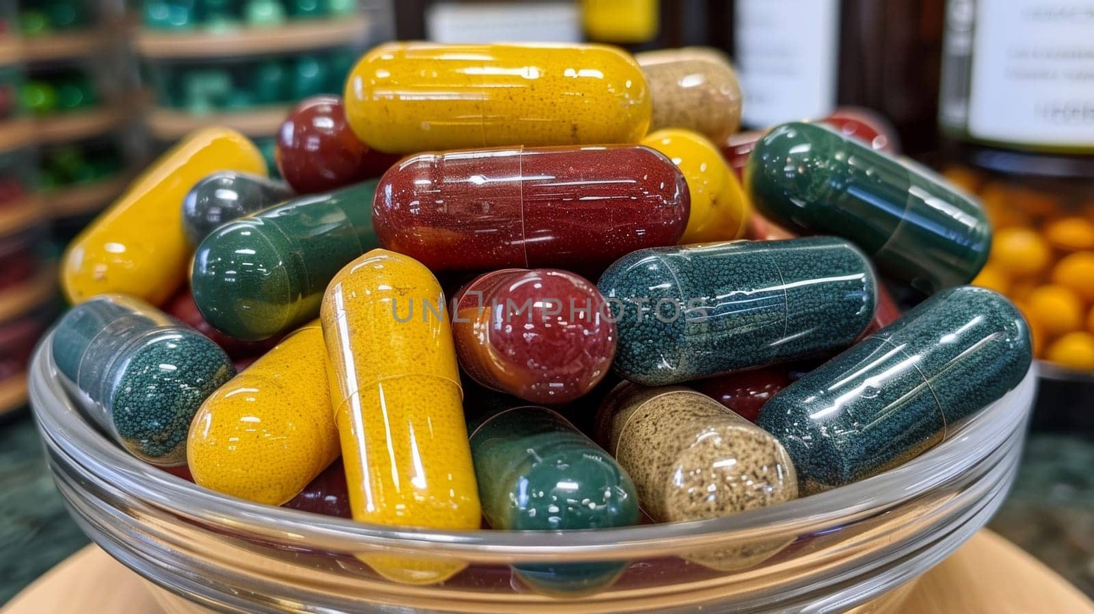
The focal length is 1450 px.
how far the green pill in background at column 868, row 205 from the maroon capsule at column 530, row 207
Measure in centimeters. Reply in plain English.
Taking depth into account, the green pill in background at column 868, row 205 and the maroon capsule at column 530, row 207 are 2.8 centimeters apart.
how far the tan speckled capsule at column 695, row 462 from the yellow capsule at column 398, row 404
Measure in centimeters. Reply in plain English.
Taking depth into account, the tan speckled capsule at column 695, row 462 and the yellow capsule at column 398, row 404 are 1.9 centimeters apart.
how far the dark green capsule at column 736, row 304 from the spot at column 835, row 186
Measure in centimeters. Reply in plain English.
Taking depth into account, the dark green capsule at column 736, row 304 and the spot at column 835, row 186 are 1.8 centimeters apart.
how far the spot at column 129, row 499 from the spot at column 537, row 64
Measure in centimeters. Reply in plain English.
Taking depth into account, the spot at column 129, row 499 and the spot at column 537, row 64 are 4.5 centimeters apart.
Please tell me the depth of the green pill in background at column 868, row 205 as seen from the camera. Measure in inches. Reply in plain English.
The z-distance from the camera to the green pill in background at column 868, row 205 is 4.5 inches.
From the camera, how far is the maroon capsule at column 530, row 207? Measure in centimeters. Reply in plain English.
From where the picture was taken, the maroon capsule at column 530, row 207 is about 10.2 centimeters away.
